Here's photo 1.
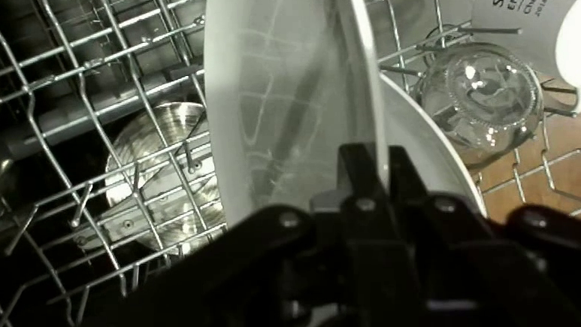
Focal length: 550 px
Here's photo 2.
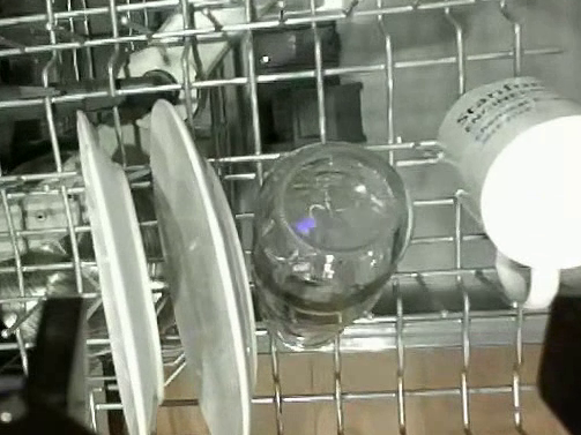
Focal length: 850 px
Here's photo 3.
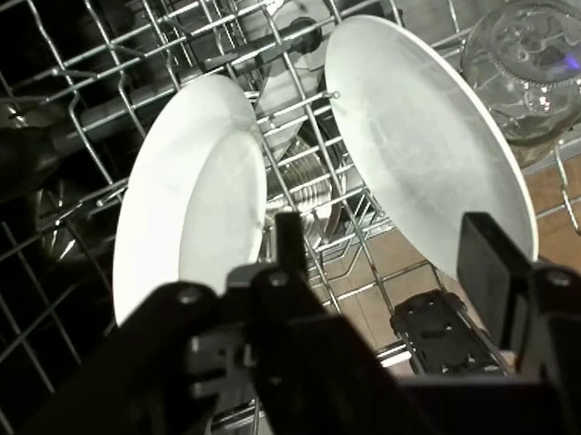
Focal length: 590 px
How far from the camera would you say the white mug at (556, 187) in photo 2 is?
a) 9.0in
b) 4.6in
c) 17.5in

c

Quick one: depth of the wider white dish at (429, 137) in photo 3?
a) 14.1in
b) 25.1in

a

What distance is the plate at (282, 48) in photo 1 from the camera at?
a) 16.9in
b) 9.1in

b

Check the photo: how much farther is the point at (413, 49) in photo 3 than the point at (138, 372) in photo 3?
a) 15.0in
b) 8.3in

b

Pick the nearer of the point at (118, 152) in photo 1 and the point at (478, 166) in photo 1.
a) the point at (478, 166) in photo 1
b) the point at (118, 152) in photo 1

a

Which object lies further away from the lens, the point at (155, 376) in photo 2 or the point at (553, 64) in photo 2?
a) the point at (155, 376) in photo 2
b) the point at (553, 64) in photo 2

b

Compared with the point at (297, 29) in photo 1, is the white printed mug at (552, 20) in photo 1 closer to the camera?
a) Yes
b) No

b

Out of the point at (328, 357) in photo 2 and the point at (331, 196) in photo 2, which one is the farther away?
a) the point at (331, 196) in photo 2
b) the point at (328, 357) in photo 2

b

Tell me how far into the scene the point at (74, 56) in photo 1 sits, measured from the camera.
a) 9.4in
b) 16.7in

b

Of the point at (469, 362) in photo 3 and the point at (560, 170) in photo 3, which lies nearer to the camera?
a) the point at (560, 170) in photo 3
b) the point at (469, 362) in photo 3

b

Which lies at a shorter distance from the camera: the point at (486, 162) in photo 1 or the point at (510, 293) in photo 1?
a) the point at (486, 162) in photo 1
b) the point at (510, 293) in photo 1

b

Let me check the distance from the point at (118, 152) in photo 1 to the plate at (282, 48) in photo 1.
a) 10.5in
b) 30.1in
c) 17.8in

a

